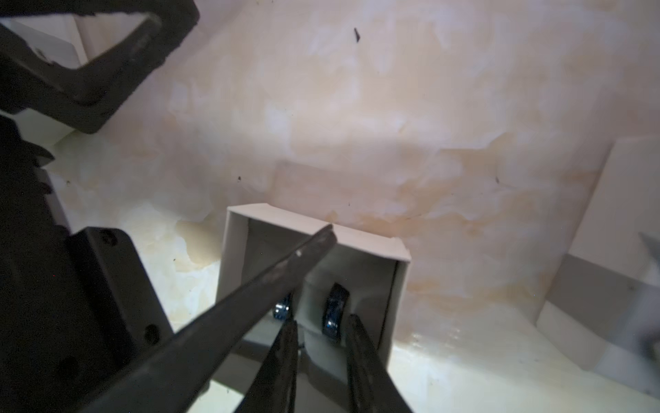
depth at the point at (429, 365)	110 millimetres
the point at (567, 388) depth from viewpoint	96 millimetres
the point at (377, 90) depth from viewpoint	108 millimetres
